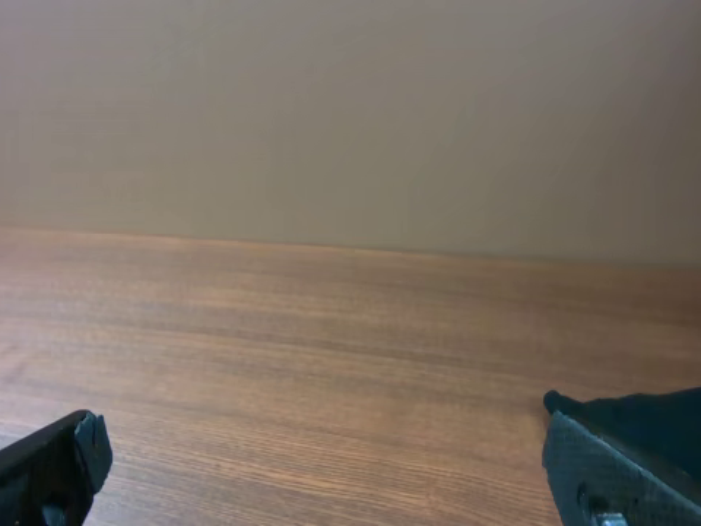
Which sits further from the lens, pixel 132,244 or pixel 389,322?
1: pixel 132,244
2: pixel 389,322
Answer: 1
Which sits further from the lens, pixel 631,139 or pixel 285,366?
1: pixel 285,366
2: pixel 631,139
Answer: 2
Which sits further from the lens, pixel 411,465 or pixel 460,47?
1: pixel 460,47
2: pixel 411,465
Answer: 1
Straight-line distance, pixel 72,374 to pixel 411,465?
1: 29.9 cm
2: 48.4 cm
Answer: 1
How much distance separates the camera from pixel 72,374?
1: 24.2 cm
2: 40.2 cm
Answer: 2
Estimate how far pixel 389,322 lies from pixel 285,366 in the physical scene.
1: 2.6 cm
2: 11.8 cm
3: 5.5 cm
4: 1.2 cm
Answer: 2
